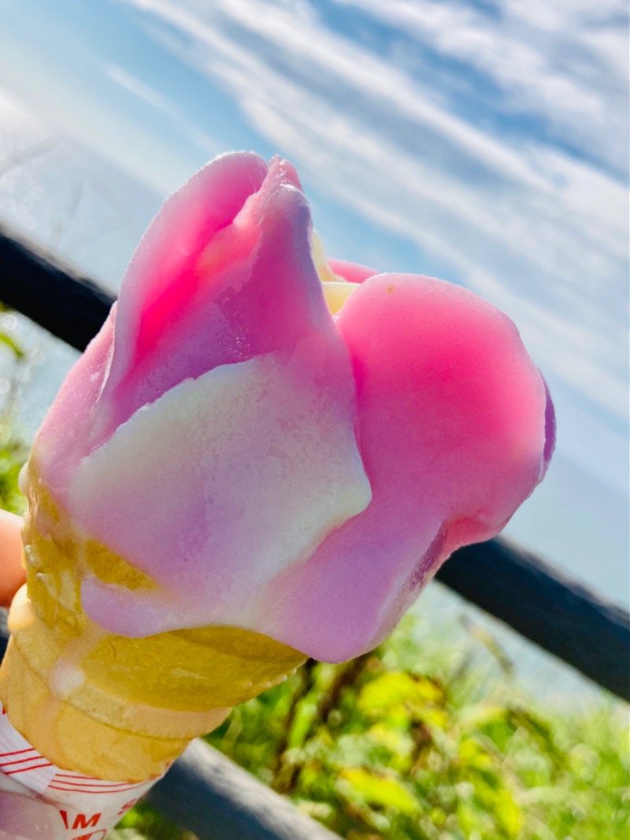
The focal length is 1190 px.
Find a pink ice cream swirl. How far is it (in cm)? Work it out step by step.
Pixel: (286, 425)
Endpoints: (59, 396), (546, 459)
Apparent span = √((546 − 59)² + (459 − 396)²) = 491 px
Actual span ≈ 8.0 cm
Distance = focal length × actual span ÷ apparent span = 1190 × 8.0 ÷ 491 = 19.4 cm
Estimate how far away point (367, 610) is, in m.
0.19
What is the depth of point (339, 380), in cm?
19.1
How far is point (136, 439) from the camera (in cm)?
18.9
